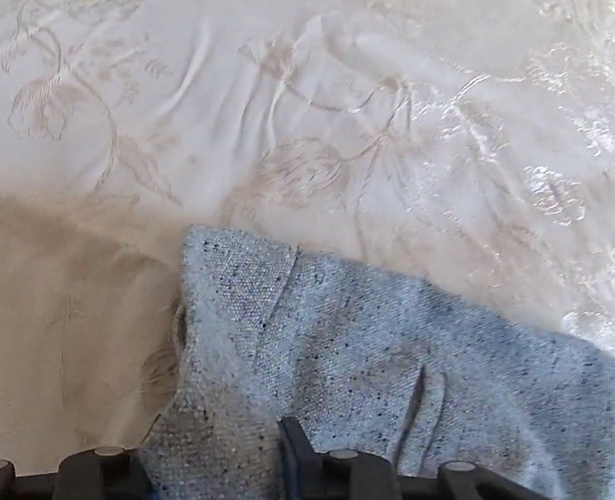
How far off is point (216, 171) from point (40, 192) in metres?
0.09

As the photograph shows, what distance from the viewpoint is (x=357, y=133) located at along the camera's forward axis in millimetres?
323

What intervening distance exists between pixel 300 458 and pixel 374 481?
0.03m

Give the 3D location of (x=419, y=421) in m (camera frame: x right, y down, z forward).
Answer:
(0.044, 0.064, 0.191)

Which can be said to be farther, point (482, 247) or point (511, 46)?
point (511, 46)

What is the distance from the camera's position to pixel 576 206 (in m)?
0.35

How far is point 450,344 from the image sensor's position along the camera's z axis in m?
0.21

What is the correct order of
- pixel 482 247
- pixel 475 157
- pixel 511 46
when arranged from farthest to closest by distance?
pixel 511 46 → pixel 475 157 → pixel 482 247

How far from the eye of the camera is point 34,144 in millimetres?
256

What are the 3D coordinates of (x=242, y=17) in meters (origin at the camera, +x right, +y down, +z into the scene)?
(-0.044, -0.174, 0.367)

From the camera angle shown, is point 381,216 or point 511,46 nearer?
point 381,216

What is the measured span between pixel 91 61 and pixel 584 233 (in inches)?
13.56

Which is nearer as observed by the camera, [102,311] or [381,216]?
[102,311]

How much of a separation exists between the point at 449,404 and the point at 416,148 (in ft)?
0.60

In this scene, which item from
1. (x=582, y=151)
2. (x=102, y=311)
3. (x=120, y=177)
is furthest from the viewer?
(x=582, y=151)

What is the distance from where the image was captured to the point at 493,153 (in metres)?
0.35

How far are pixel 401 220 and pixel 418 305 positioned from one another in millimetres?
83

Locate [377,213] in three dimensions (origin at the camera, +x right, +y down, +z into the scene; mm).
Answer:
(39, -20, 291)

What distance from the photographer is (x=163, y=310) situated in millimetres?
224

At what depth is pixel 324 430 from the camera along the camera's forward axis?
0.18 m

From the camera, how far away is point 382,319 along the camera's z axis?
0.21 meters

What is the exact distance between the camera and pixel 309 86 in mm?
337

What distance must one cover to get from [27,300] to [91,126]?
10.9 cm
